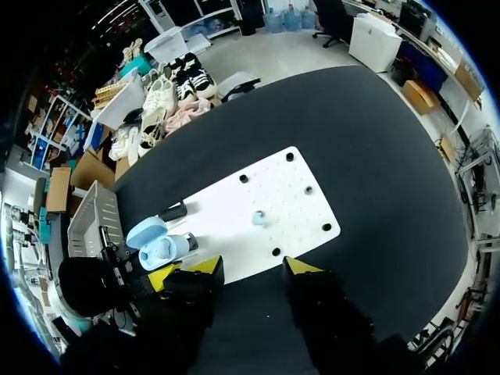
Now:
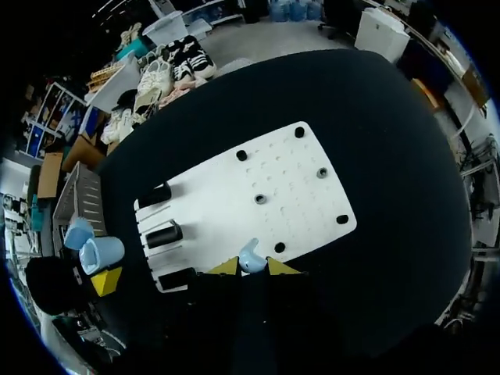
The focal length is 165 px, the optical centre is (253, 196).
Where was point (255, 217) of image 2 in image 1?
[256, 229]
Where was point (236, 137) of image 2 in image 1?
[237, 163]
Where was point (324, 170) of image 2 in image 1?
[310, 188]
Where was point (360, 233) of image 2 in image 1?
[343, 238]
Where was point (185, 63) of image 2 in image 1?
[187, 83]
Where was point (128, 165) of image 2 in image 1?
[144, 185]
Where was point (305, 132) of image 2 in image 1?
[294, 156]
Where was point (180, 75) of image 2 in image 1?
[183, 94]
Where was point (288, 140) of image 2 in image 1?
[281, 164]
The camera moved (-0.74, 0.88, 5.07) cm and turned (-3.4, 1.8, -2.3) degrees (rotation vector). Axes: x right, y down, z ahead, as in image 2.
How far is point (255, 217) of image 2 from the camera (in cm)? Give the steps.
Same point in image 1: (256, 229)
Lens distortion: small
Corrected for the turn = (256, 229) rotated by (3.4, -1.8, 2.3) degrees = (250, 219)
Disparity in x = 250 - 255 = -5 px, too small to triangulate
Depth ≈ 19.2 cm
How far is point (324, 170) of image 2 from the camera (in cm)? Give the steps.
Same point in image 1: (310, 188)
Lens distortion: too large to triangulate
Depth ≈ 17.9 cm
